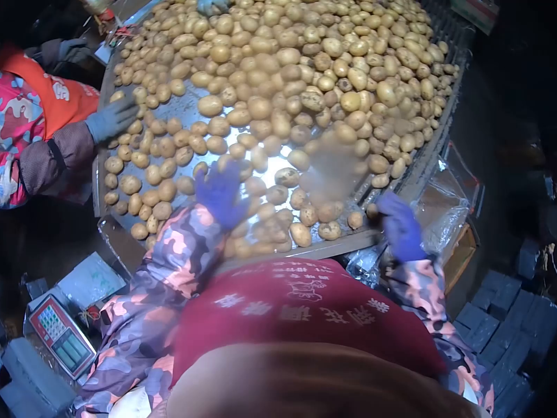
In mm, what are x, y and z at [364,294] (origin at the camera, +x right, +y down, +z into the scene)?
(106, 103, 233)

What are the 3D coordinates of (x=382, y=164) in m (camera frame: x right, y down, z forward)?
(0.257, -0.109, 0.479)

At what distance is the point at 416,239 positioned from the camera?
33.7 cm

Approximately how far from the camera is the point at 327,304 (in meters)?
0.193

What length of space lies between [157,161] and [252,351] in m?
0.514

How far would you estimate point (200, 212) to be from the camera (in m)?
0.351

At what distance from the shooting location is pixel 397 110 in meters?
0.460

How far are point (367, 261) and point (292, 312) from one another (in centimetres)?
40.4

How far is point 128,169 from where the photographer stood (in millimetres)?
479

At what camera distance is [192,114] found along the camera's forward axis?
0.480m

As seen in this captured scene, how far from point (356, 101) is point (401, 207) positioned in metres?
0.257

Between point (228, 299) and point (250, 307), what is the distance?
0.032m

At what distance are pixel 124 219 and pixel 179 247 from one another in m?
0.316

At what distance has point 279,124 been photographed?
43.4cm

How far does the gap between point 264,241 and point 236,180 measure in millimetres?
149

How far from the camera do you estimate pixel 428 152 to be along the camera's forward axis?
1.589 feet

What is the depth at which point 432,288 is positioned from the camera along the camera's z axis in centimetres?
30.0

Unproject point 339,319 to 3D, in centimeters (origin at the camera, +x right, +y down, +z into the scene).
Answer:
(5.5, 9.6, 16.6)
